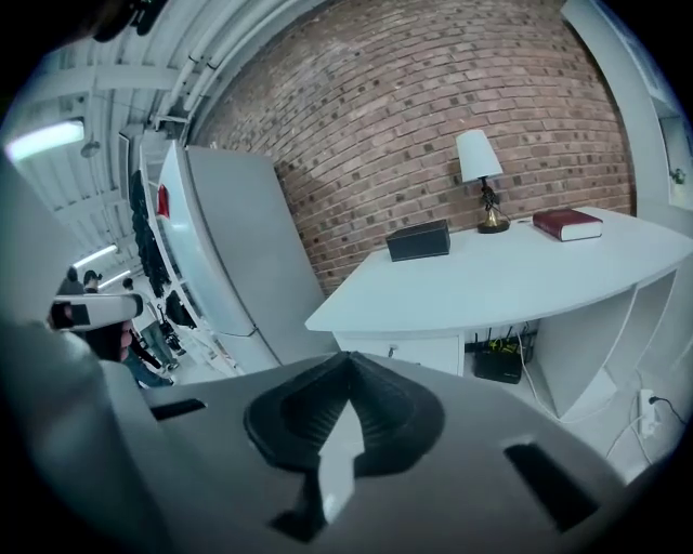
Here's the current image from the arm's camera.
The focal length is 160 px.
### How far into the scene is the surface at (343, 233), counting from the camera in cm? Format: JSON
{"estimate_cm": 90.3}

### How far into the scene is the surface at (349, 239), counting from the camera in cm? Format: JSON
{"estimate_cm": 90.6}

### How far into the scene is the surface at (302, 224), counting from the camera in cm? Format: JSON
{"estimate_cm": 98.6}

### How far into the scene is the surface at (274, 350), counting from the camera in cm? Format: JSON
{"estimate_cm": 65.0}

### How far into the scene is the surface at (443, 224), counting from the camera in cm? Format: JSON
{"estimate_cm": 47.2}

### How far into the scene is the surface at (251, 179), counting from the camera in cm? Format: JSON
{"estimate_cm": 68.4}

